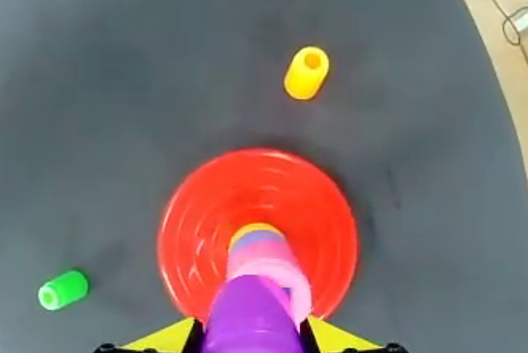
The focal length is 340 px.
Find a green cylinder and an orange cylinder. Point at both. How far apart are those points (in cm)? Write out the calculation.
Green cylinder: pixel (63, 291), depth: about 24.7 cm
Orange cylinder: pixel (307, 71), depth: about 24.3 cm
Offset in the image plane: about 27.2 cm
Depth offset = 24.7 - 24.3 = 0.4 cm
Straight-line distance = sqrt(offset in the image plane^2 + depth offset^2) = sqrt(27.2^2 + 0.4^2) = 27.2 cm
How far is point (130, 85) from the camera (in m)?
0.29
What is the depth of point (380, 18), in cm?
29.5
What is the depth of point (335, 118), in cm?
29.4
